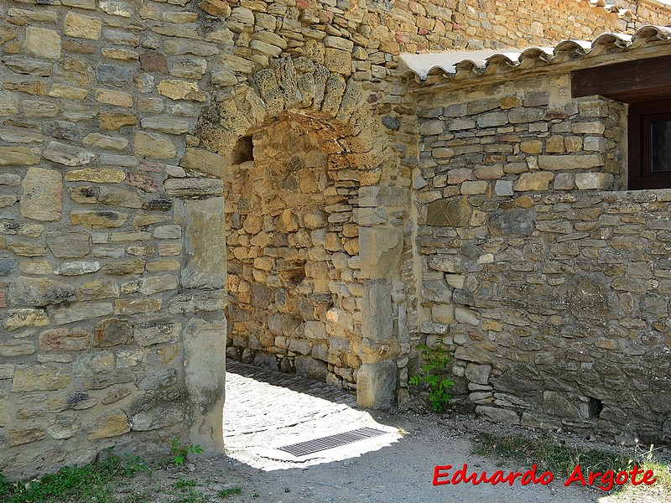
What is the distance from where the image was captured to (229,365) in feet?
24.0

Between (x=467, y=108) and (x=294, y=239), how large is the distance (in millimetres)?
2090

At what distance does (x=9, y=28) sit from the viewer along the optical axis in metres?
3.73

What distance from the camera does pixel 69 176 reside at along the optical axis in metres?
3.96

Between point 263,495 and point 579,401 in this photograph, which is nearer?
point 263,495

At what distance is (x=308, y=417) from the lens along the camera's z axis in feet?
18.3

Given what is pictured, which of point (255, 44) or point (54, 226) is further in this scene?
point (255, 44)

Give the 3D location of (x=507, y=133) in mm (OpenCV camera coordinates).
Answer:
(1389, -954, 5312)

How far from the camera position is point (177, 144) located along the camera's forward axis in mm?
4383

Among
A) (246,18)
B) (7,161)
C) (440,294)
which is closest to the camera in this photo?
(7,161)

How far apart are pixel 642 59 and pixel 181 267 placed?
3.50 m

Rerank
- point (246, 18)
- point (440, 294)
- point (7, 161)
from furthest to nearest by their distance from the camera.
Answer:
1. point (440, 294)
2. point (246, 18)
3. point (7, 161)

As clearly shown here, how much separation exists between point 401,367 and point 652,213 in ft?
8.08

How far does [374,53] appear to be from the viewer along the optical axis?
18.1 feet

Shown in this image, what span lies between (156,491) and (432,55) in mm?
4293

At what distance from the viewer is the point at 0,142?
12.2 feet

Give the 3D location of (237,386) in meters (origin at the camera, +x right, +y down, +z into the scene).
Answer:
(-0.97, 1.34, 6.54)

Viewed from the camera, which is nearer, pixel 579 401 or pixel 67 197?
pixel 67 197

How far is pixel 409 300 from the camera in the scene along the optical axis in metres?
5.92

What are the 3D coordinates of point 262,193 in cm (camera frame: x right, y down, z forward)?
(-76, -61, 684)

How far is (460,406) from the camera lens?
5.68 m

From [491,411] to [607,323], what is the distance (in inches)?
49.4

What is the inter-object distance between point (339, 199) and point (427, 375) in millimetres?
1768
